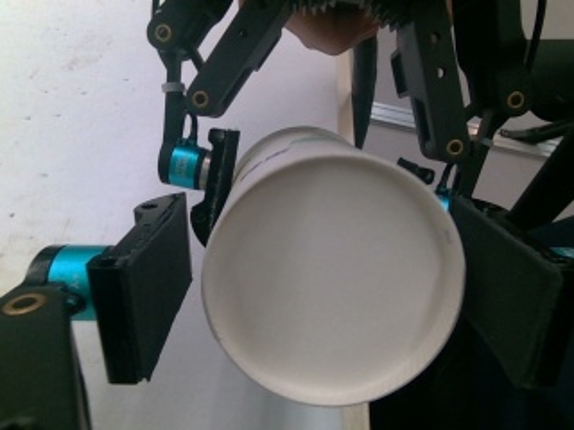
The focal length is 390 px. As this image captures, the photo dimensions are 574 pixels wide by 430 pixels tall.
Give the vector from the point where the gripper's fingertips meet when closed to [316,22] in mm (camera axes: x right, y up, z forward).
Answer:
(5, 90, 52)

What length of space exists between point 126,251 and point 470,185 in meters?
0.113

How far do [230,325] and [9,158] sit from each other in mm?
250

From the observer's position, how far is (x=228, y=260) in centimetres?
7.4

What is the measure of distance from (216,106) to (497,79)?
0.088 metres

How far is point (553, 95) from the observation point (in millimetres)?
282

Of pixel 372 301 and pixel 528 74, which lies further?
pixel 528 74

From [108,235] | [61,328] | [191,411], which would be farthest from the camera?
[108,235]

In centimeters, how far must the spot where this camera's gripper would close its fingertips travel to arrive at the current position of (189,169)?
5.0

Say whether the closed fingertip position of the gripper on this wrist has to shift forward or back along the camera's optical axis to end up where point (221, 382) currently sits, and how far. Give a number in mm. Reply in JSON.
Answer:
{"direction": "forward", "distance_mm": 81}

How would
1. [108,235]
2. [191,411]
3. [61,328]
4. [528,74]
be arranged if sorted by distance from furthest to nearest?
1. [108,235]
2. [191,411]
3. [528,74]
4. [61,328]

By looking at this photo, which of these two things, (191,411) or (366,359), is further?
(191,411)

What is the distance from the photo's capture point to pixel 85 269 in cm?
7.7

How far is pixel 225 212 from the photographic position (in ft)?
0.239

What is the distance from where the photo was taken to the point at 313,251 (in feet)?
0.247

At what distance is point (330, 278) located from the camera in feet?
0.251

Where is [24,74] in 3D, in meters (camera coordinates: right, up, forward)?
(-0.201, 0.108, 0.293)

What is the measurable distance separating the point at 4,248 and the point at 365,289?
0.224m

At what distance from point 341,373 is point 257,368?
1.7cm

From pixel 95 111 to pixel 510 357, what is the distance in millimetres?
294

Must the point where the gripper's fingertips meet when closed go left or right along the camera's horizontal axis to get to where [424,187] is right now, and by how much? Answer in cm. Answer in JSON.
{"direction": "right", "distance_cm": 1.7}

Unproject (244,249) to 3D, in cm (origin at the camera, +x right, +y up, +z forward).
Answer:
(-0.8, -0.7, 7.4)

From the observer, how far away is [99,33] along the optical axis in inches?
13.13

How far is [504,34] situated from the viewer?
114 millimetres

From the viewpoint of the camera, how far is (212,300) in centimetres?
7.5

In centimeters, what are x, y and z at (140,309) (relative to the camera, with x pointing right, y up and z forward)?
(-2.9, -1.9, 7.8)
